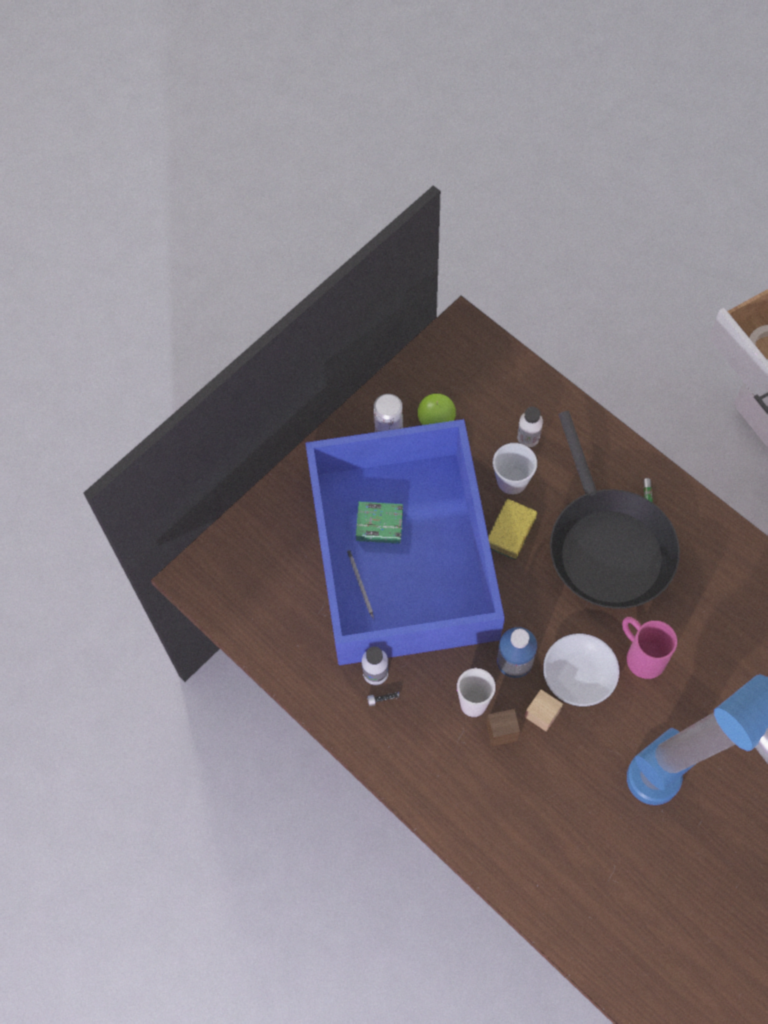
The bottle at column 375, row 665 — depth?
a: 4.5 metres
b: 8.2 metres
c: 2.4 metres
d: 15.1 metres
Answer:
c
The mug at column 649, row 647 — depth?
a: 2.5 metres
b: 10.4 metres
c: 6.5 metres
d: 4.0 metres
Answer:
a
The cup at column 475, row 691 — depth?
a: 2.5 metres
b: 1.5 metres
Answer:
a
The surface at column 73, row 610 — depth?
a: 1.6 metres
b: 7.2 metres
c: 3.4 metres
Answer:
c
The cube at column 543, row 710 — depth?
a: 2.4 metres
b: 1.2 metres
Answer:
a
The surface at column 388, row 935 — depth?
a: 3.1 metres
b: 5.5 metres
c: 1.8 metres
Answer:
a
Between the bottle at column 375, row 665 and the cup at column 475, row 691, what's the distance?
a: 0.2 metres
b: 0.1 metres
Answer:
a
